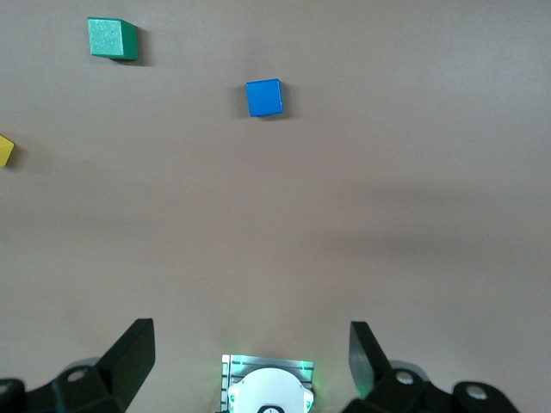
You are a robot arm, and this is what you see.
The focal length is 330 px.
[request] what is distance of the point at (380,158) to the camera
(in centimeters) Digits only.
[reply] 56.7
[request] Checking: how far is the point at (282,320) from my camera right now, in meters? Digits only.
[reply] 0.678
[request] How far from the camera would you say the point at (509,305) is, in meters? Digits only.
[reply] 0.655
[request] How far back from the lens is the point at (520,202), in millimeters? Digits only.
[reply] 586
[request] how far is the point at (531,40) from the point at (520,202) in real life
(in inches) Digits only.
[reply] 10.3
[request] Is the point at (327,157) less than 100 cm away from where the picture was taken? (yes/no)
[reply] Yes
